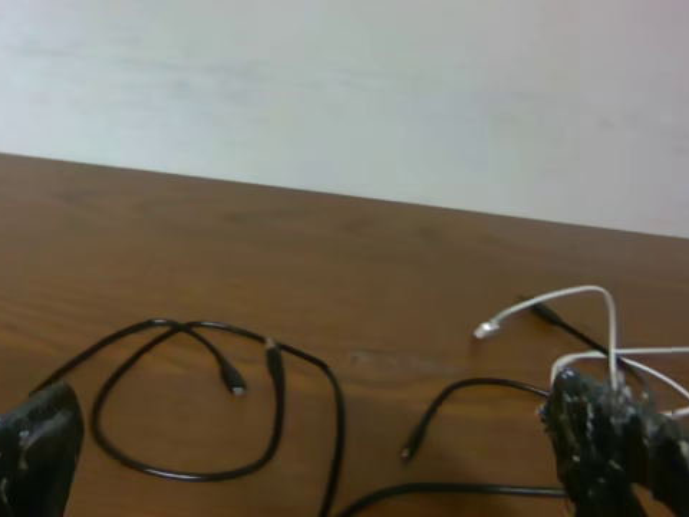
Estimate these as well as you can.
Compute the depth of pixel (319, 142) in camera coordinates.
Options: 581 millimeters | 377 millimeters
Answer: 581 millimeters
I'd like the distance from the camera to the pale wall @ (277, 86).
Options: 958 millimeters | 549 millimeters
Answer: 549 millimeters
Estimate, in the real 3D scene, the distance from pixel (602, 180) to the pale wall @ (277, 86).
Options: 407 millimeters | 226 millimeters
Answer: 407 millimeters
Please give distance of pixel (145, 207) from pixel (36, 150).
Options: 339 millimeters | 510 millimeters | 225 millimeters
Answer: 225 millimeters
Work out whether pixel (272, 121) or pixel (9, 356) is the more distant one.
Options: pixel (272, 121) | pixel (9, 356)
Answer: pixel (272, 121)
How far away does pixel (602, 180) sit from the point where this was shot?
Options: 591 millimeters | 310 millimeters | 162 millimeters | 1127 millimeters
Answer: 591 millimeters
